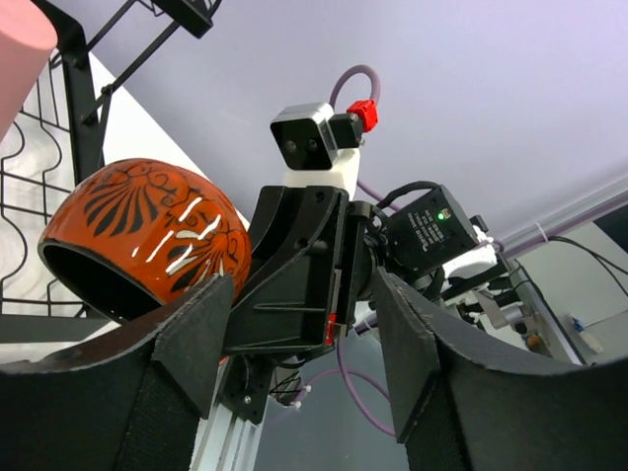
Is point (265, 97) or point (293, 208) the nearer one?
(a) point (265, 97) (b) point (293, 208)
b

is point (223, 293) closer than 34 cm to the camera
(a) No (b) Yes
b

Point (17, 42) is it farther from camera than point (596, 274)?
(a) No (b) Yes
a

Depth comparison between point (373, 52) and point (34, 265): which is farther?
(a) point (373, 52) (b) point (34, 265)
a

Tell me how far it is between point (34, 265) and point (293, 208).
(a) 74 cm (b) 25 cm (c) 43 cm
b

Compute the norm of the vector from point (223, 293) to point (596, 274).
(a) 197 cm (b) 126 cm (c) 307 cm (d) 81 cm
c

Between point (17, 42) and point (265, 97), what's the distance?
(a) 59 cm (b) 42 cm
b

